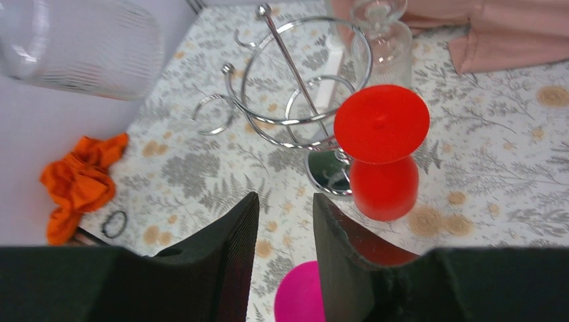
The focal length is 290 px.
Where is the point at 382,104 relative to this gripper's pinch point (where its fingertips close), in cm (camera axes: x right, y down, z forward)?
(8.0, -6.8, 9.2)

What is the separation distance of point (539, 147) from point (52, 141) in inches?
36.64

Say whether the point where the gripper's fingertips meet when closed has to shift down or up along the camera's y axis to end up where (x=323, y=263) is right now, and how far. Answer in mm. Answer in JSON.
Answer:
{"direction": "down", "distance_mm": 19}

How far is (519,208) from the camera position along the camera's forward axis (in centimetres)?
37.7

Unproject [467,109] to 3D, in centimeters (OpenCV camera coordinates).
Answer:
(28.7, -8.8, 45.9)

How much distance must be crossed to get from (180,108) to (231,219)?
2.236 feet

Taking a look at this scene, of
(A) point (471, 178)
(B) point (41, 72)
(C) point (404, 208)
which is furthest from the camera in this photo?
(A) point (471, 178)

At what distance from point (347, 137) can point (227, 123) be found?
0.444 metres

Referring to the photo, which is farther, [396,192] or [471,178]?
[471,178]

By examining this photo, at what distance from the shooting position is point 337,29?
527mm

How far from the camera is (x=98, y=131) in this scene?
74.4 cm

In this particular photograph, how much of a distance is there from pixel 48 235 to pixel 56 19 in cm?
65.9

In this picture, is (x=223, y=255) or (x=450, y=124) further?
(x=450, y=124)

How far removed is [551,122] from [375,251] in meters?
0.491

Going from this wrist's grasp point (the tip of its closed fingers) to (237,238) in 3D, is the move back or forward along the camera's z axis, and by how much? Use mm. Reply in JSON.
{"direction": "back", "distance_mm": 60}

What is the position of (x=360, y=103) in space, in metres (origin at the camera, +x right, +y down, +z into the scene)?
(0.063, -0.052, 0.248)

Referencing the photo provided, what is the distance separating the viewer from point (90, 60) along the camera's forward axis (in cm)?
16.9

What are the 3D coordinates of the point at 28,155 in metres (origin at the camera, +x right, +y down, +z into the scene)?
(-0.569, -0.019, 0.631)

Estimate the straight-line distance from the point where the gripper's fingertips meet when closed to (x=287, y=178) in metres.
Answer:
0.374

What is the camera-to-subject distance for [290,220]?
1.601 ft

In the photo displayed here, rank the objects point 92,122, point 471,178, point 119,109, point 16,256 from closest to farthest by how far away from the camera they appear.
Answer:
1. point 16,256
2. point 471,178
3. point 92,122
4. point 119,109

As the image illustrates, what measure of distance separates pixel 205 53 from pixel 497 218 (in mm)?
740

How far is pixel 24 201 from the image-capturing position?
0.642 meters

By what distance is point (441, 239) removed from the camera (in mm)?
395

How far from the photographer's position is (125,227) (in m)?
0.617

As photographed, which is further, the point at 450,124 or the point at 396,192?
the point at 450,124

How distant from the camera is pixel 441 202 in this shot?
414 millimetres
